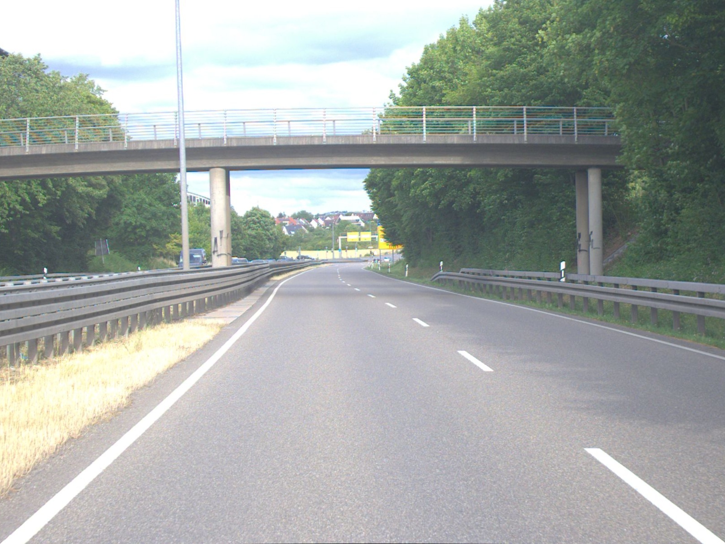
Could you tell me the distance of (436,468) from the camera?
36.0 ft

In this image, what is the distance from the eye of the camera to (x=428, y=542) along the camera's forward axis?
8.15 metres

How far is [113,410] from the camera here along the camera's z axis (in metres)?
14.6

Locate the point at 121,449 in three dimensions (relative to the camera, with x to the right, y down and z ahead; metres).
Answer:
(-1.87, 1.37, 12.04)

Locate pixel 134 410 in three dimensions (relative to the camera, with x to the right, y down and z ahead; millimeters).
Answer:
(-2175, 1312, 14831)

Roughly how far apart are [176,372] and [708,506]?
1090 centimetres

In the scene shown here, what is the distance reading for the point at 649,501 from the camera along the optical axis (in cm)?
956

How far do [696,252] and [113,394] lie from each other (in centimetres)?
3449

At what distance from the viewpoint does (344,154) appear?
188 feet

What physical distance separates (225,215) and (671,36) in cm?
2382

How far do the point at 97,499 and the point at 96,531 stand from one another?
1.05 meters

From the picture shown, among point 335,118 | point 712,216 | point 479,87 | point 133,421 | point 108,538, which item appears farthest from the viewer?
point 479,87

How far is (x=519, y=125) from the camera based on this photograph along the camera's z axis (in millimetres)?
68965

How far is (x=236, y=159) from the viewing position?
5760 cm

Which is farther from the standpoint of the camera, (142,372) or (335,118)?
(335,118)

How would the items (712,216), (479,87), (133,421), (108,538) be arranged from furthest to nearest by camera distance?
(479,87), (712,216), (133,421), (108,538)

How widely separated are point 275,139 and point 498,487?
4675 centimetres

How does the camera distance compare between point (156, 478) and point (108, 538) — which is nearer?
point (108, 538)

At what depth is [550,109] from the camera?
6568cm

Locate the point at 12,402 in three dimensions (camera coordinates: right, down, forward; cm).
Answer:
(-340, 126, 1509)

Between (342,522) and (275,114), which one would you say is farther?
(275,114)

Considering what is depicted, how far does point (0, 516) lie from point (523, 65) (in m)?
57.7

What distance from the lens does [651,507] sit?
927 cm
